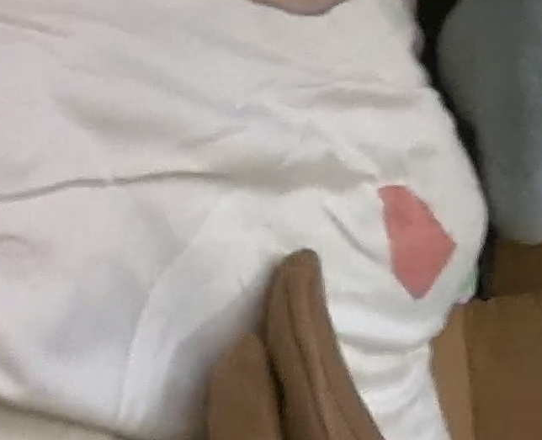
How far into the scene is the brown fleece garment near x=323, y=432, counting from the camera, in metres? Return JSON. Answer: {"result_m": 0.179}
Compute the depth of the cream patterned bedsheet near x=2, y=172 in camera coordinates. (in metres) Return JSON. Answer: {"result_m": 0.162}
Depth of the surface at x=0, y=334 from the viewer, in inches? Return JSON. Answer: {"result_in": 6.1}
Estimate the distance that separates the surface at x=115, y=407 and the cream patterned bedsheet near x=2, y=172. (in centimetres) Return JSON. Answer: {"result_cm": 8.4}
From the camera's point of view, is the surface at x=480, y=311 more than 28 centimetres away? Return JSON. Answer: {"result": true}
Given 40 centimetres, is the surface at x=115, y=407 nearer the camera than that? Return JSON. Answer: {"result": true}
